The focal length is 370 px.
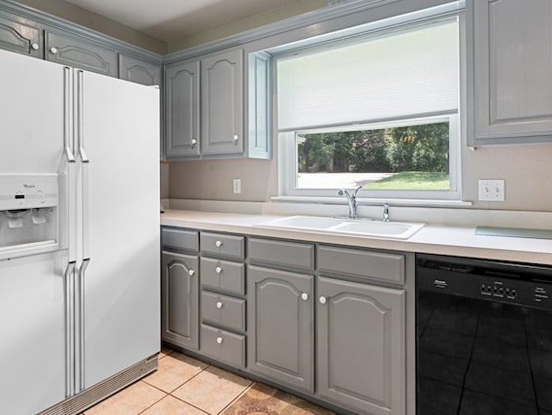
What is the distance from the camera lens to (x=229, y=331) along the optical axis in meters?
2.14

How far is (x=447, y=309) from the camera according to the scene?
1.50m

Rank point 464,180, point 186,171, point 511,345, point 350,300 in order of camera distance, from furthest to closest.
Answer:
point 186,171 → point 464,180 → point 350,300 → point 511,345

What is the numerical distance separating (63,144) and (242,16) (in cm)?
176

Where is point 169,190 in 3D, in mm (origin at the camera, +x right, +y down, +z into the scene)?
(-989, -161, 3377)

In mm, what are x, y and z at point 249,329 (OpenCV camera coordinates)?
(-148, 684, 2055)

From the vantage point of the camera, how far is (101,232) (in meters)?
1.86

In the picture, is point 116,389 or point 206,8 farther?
point 206,8

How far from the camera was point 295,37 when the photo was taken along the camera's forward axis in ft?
7.56

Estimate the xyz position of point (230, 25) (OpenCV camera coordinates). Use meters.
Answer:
(-0.36, -1.44, 2.91)

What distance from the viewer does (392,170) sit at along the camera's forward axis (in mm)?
2344

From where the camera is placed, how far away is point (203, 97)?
271cm

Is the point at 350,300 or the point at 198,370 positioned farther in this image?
the point at 198,370

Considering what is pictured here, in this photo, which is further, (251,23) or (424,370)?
(251,23)

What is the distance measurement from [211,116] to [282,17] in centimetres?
87

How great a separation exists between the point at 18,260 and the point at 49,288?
20 centimetres

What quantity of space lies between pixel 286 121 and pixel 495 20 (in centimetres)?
137

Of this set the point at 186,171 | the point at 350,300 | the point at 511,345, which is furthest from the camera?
the point at 186,171

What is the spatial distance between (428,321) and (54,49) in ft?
8.35

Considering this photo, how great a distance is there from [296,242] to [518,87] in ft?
3.92

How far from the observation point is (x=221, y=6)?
8.65 feet

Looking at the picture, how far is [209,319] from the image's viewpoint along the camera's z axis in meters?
2.22

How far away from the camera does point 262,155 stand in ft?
8.65
